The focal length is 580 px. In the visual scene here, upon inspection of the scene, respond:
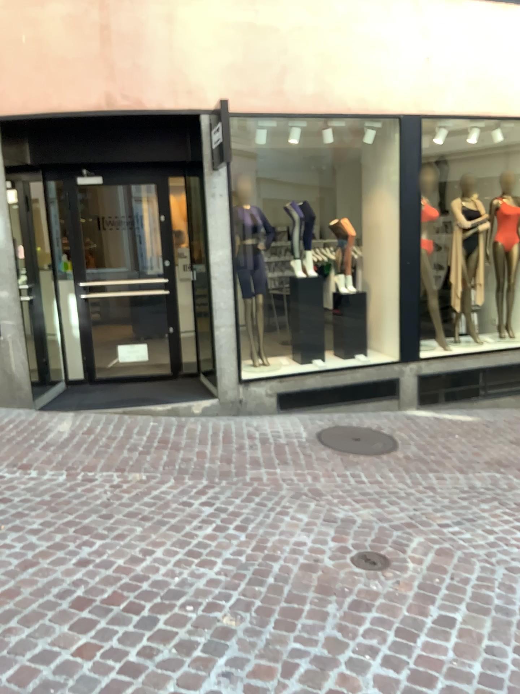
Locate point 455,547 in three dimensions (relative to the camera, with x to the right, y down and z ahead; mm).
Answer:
(1036, 1081, 3117)

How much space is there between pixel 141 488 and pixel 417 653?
211 centimetres

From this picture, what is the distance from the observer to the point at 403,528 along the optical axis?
3.34 meters

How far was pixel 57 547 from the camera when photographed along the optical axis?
2914 mm

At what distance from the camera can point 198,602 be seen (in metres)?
2.48

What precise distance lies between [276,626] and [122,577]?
77 centimetres

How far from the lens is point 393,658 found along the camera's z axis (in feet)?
7.07

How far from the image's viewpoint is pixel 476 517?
11.6ft

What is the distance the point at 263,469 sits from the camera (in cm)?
430

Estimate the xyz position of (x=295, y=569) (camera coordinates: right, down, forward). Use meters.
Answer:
(0.16, 1.08, 2.81)

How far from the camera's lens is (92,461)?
4.23 metres

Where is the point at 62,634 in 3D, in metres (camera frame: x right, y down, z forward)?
(-0.76, 1.10, 2.23)

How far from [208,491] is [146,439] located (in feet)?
4.02

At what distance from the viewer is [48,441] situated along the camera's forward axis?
458cm

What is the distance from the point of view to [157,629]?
2281mm

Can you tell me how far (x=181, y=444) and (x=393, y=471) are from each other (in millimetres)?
1698
